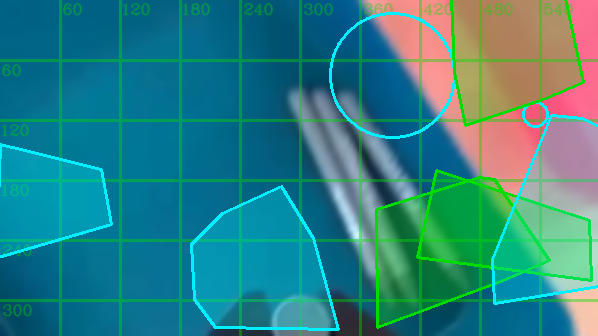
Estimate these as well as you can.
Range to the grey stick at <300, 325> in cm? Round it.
Approximately 9 cm.
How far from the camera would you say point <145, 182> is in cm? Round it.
Approximately 24 cm.
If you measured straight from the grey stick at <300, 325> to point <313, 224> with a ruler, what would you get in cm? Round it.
Approximately 15 cm.
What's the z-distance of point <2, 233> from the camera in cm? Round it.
Approximately 24 cm.
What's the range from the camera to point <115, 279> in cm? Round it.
Approximately 24 cm.
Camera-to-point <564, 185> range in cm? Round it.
Approximately 24 cm.
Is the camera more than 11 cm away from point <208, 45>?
Yes.
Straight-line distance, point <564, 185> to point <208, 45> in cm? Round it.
Approximately 14 cm.
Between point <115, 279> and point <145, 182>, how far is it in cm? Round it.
Approximately 4 cm.
